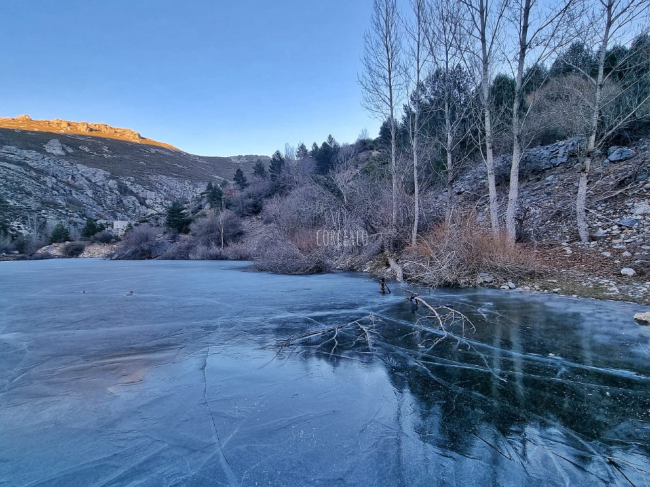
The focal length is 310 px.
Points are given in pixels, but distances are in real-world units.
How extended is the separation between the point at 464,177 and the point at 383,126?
13.0 m

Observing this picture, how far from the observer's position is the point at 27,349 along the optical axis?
11.7ft

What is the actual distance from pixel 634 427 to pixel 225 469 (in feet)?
8.70

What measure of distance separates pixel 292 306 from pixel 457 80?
1104 centimetres

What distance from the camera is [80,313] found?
214 inches

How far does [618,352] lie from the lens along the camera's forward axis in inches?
139

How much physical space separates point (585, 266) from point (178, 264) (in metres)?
19.1

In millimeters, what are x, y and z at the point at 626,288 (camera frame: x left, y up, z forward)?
(-5661, -855, 6208)

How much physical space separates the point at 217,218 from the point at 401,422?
25.7 m

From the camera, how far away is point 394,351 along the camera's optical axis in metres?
3.65

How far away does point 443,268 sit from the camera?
803 cm

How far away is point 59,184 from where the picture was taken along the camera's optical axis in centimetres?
4667

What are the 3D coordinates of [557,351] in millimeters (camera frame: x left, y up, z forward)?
(-2558, -1197, 3587)

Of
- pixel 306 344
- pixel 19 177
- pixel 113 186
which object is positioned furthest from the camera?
pixel 113 186

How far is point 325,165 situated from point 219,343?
3300 centimetres

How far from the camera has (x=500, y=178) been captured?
15112 millimetres

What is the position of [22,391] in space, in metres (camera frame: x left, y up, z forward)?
(2.60, -1.27, 2.52)

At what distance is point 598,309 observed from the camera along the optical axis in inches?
211

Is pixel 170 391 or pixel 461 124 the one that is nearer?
pixel 170 391

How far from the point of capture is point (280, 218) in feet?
59.5

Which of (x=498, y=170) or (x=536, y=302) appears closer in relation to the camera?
(x=536, y=302)

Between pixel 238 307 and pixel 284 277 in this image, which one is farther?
pixel 284 277

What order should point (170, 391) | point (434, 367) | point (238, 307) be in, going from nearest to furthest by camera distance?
point (170, 391) → point (434, 367) → point (238, 307)
